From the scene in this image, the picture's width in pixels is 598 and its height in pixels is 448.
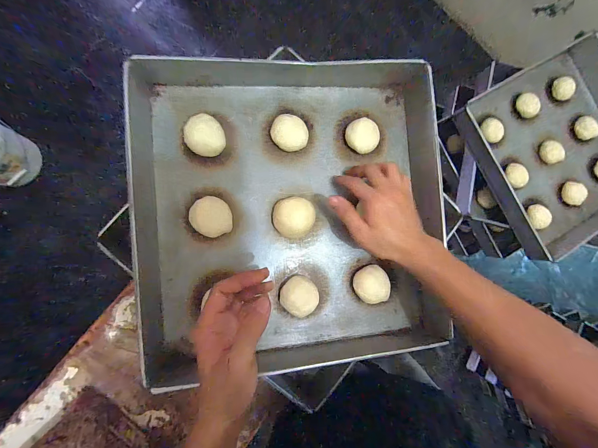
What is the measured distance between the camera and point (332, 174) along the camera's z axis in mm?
439

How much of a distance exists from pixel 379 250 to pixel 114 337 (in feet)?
1.734

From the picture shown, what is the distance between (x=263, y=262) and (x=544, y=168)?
75.8 cm

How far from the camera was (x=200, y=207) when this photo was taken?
384 mm

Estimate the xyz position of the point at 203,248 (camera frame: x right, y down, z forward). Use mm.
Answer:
(-136, 35, 399)

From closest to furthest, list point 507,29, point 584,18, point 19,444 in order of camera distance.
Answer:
point 19,444 < point 584,18 < point 507,29

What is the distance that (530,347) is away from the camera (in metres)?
0.278

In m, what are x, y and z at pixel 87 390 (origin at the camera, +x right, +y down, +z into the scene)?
(-0.401, 0.316, 0.528)

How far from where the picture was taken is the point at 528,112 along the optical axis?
0.681 meters

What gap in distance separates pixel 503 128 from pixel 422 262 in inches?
22.09

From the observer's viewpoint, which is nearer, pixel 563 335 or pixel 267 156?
pixel 563 335

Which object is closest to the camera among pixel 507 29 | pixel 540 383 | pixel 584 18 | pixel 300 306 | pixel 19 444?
pixel 540 383

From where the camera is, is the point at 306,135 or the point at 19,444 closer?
the point at 306,135

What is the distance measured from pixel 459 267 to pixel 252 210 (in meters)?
0.287

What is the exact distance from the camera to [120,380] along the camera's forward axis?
0.536 meters

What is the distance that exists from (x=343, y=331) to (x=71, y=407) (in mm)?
534

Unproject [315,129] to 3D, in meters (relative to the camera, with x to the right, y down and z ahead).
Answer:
(0.026, -0.147, 0.436)

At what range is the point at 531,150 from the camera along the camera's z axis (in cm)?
70.5

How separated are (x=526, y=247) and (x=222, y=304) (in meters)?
0.717

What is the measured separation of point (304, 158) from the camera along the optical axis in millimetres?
437

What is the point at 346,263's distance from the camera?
1.433 ft

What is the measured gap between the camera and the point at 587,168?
714mm

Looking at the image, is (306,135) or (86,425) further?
(86,425)
